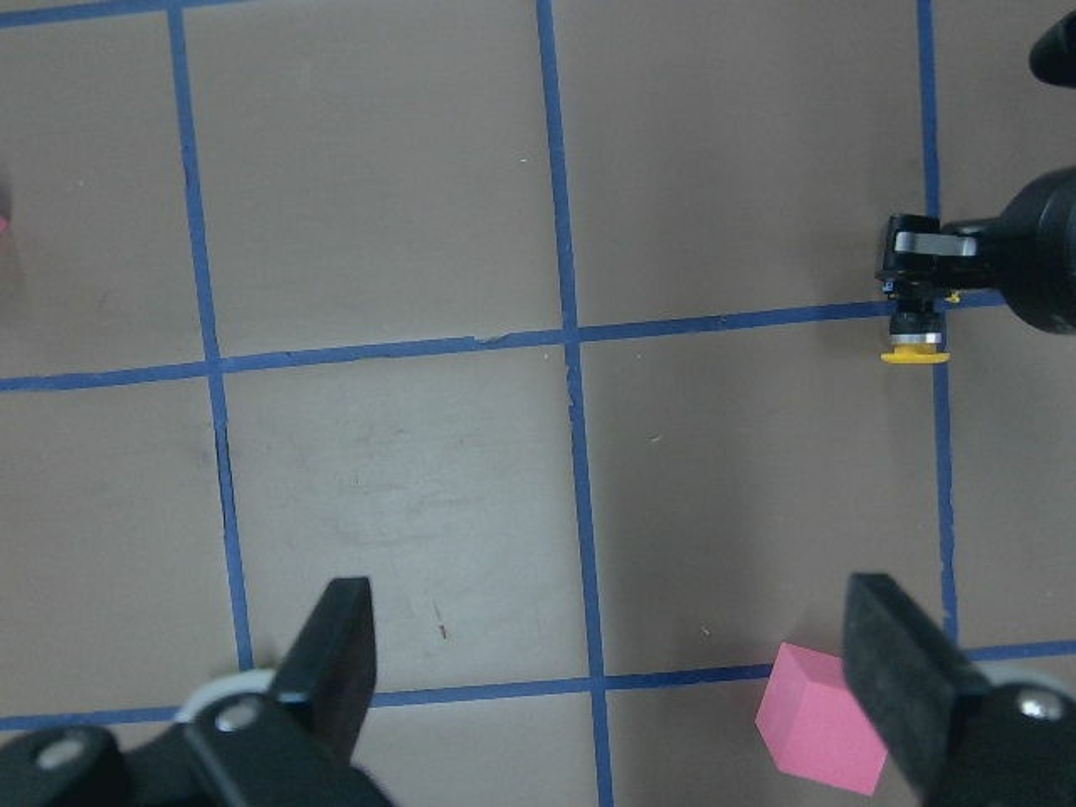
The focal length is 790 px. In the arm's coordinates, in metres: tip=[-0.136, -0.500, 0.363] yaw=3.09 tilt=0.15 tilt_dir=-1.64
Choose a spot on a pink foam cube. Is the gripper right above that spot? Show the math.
Pink foam cube: at (819, 738)
Where the gripper would land: (581, 429)
Offset right in the picture ~ 0.140 m
Offset up in the picture ~ -0.185 m
Picture right, in the arm's axes = (cos(yaw), sin(yaw)) = (cos(3.09), sin(3.09)) = (-0.999, 0.052)
Picture up, in the arm's axes = (-sin(yaw), cos(yaw)) = (-0.052, -0.999)
Move = offset right * picture right + offset up * picture up = 0.140 * (-0.999, 0.052) + (-0.185) * (-0.052, -0.999) = (-0.130, 0.192) m
Goal = tip + move = (-0.136, -0.500) + (-0.130, 0.192) = (-0.266, -0.308) m
Distance to move = sqrt((-0.130)**2 + 0.192**2) = 0.232 m
Lined up (within 0.02 m)? 0.232 >= 0.02, so no
